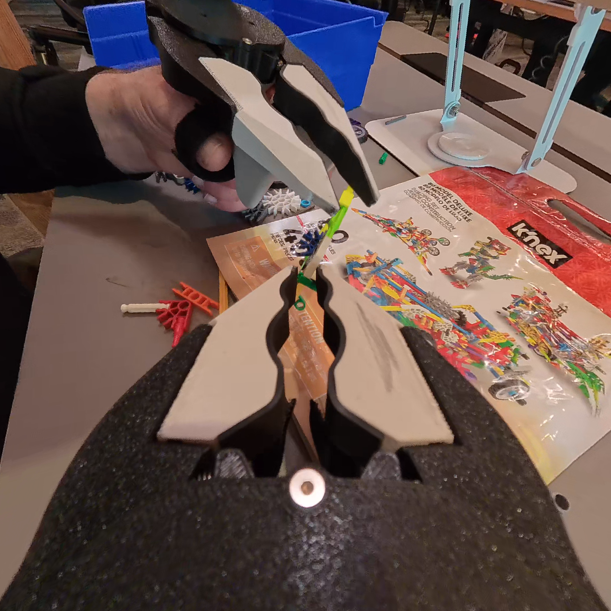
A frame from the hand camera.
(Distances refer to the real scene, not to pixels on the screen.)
Distance, the spot at pixel (261,112) to the spot at pixel (442,95)? Round it.
About 0.49 metres
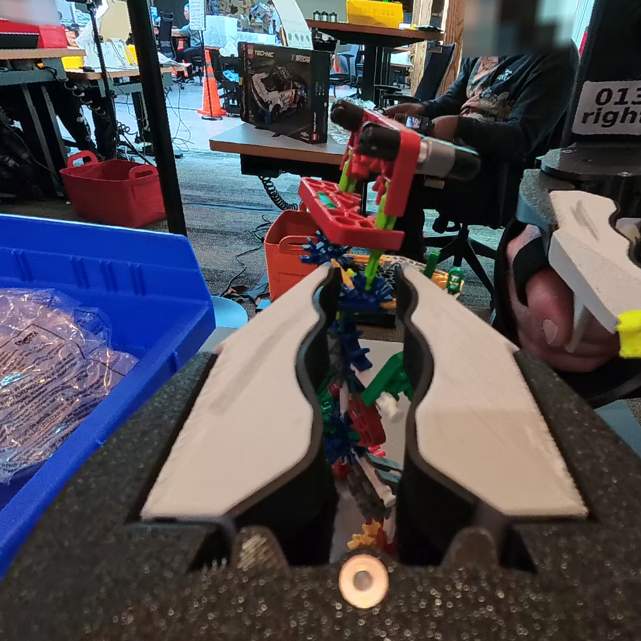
Distance, the spot at pixel (410,281) to the spot at pixel (115,51)? Round it.
About 3.44 metres
